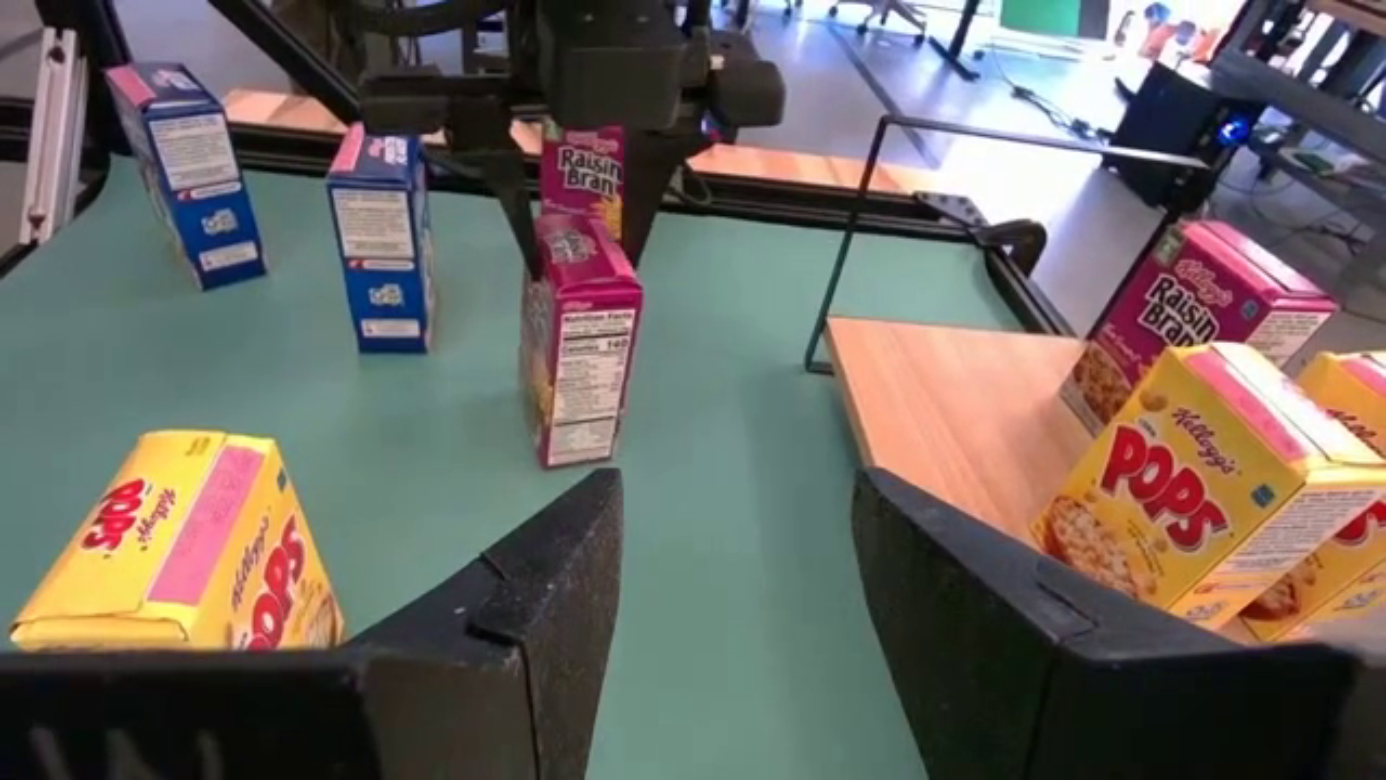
Cropping away the half of the image without the blue box seen at (x=170, y=111), which half would be kept, left or right?
left

Is the pixel column number of the yellow box seen at (x=1220, y=477) higher than that of the image's centre column?
yes

